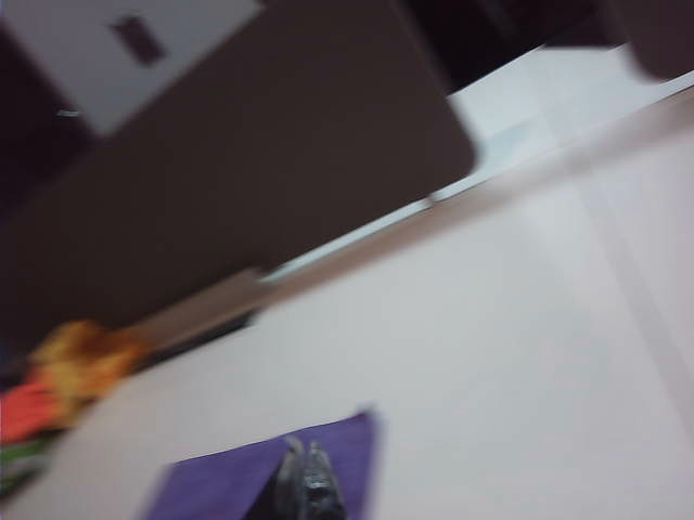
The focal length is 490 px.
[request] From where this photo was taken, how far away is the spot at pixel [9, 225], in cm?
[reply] 91.9 centimetres
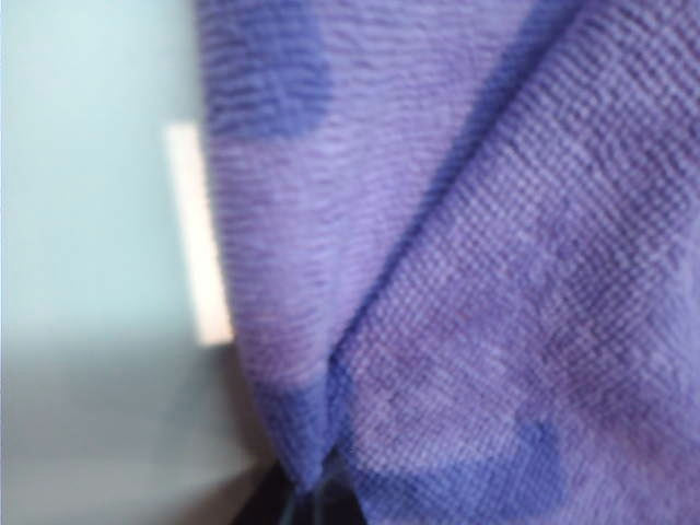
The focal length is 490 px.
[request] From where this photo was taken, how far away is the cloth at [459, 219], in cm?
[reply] 9.1 centimetres
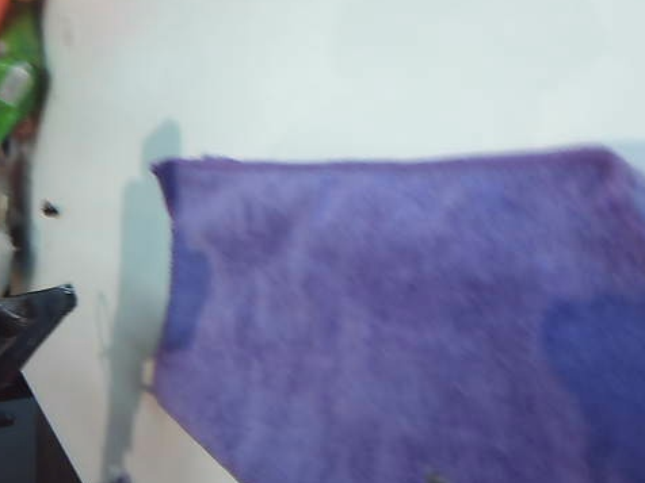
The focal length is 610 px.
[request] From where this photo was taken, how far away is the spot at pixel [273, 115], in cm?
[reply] 28.5 centimetres
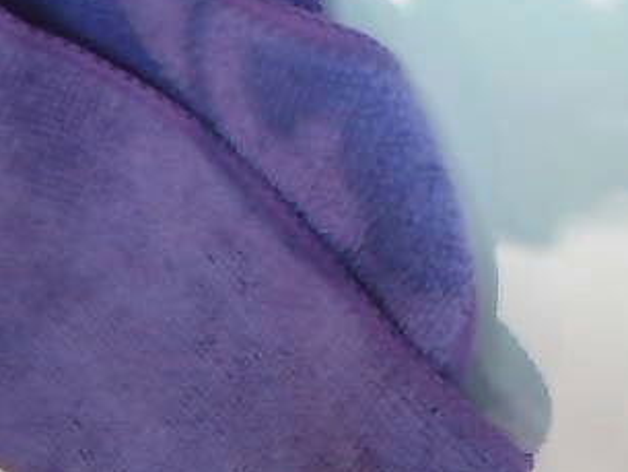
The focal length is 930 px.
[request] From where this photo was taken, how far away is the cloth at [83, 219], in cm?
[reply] 19.5 centimetres
